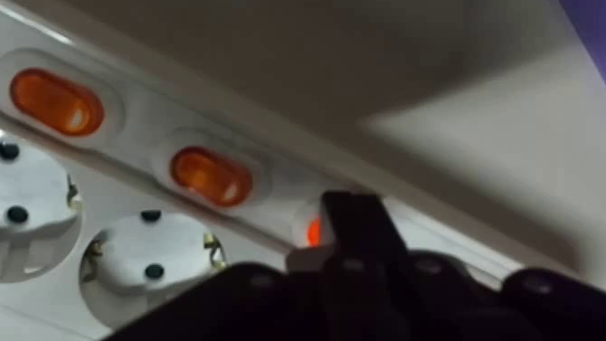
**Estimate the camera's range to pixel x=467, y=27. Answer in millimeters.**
206 mm

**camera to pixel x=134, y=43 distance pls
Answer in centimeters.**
17.2 cm

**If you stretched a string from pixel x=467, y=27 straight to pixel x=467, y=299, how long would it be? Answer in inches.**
4.4 in

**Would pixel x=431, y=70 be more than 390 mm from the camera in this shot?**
no

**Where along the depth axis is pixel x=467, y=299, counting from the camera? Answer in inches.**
4.7 in

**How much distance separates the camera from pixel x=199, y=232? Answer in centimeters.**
18.8 cm

